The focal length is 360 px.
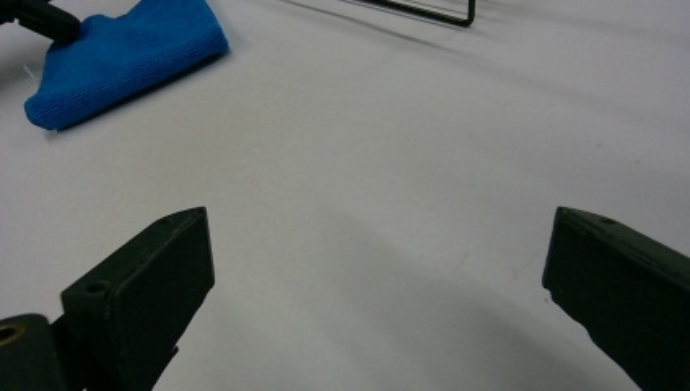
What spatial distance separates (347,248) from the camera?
0.499 feet

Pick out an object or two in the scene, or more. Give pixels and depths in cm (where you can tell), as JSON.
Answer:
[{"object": "rack", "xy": [420, 12]}, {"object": "cloth", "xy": [122, 62], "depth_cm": 26.3}]

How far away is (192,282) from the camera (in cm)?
7.9

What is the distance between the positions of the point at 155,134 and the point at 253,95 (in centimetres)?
7.0

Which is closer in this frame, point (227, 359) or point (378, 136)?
point (227, 359)

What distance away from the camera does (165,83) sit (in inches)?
10.77

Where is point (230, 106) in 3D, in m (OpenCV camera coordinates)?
(-0.076, -0.059, 0.235)

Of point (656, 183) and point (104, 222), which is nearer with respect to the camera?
point (656, 183)

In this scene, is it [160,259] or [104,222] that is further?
[104,222]

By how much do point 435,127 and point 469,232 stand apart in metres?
0.06

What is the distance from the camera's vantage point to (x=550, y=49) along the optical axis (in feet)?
0.65

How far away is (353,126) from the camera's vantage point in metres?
0.20

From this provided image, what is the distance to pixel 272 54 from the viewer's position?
10.34 inches

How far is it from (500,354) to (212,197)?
150mm

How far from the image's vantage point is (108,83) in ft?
0.83

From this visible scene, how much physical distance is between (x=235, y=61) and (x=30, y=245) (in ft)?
0.58

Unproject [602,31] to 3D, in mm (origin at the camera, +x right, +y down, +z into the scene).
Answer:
(145, -92, 197)

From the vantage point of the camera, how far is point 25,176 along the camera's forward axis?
0.24 m
